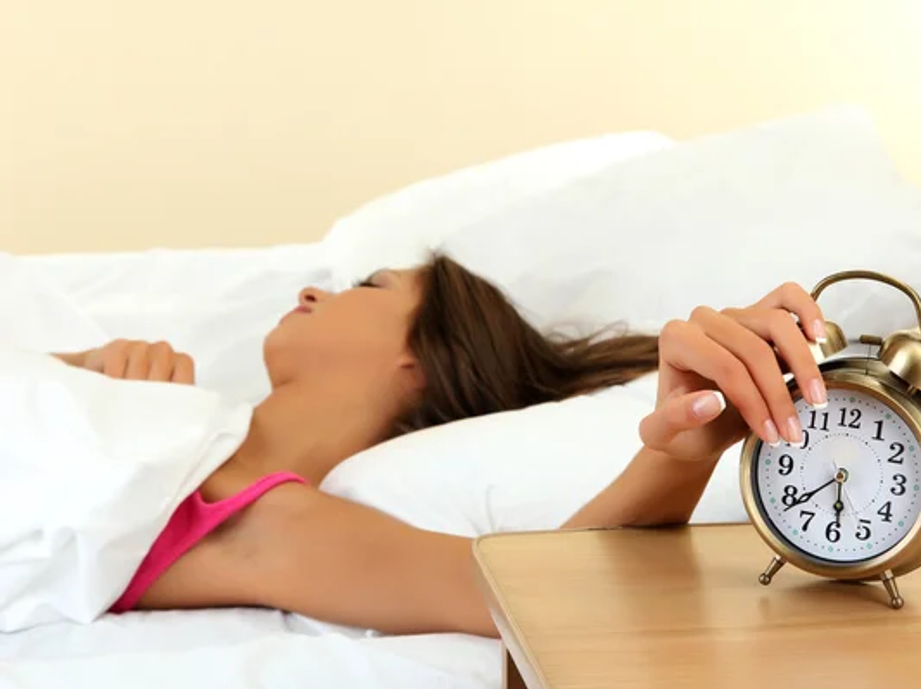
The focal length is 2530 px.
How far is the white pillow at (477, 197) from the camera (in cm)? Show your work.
Edges: (331, 272), (669, 138)
Physical size ≈ 41.3 cm
Size in the image = √((669 − 331)² + (272 − 138)²) = 364 px
Depth = focal length × physical size ÷ size in the image = 2530 × 41.3 ÷ 364 = 287.1 cm
